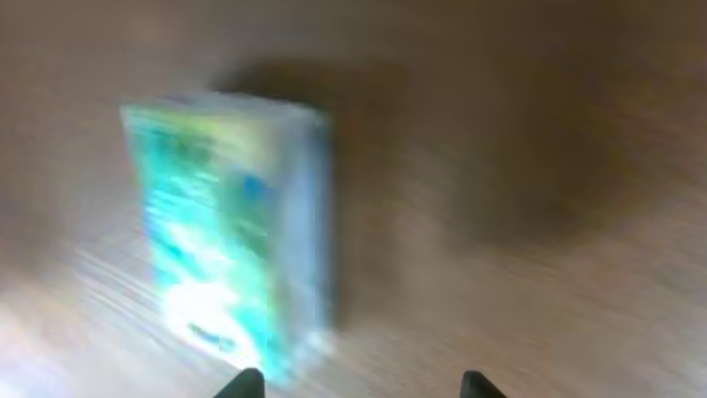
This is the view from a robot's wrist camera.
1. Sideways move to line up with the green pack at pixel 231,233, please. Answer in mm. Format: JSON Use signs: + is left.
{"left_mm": 33}
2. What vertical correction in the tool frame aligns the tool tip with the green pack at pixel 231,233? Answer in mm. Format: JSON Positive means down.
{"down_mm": -15}
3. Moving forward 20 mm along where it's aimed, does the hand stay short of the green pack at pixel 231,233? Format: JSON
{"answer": true}
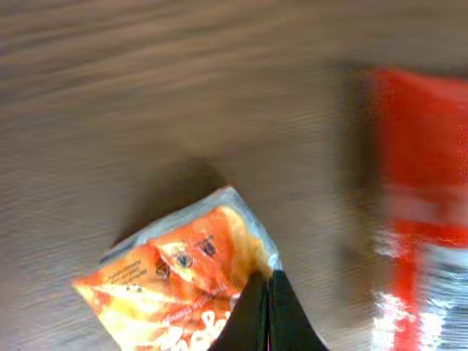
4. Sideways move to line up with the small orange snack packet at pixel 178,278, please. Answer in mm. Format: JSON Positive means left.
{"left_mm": 28}
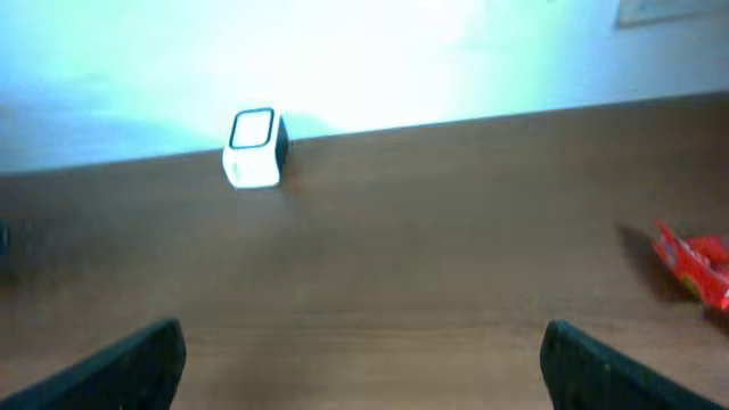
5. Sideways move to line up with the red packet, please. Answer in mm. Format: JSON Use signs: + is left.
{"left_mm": -321}
